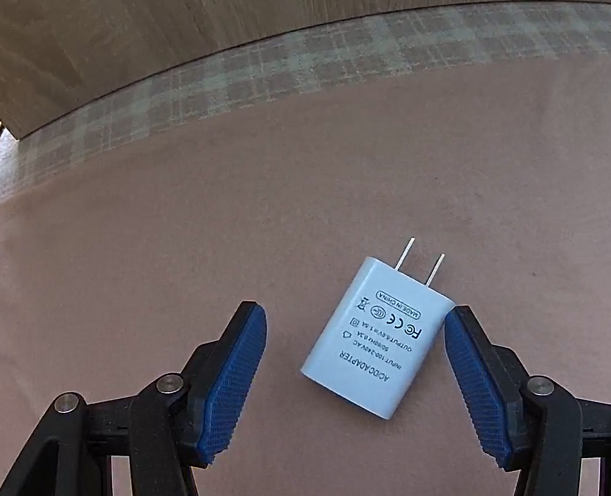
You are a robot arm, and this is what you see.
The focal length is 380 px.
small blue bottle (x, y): Not visible.
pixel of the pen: No pen in this image.
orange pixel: No orange in view.
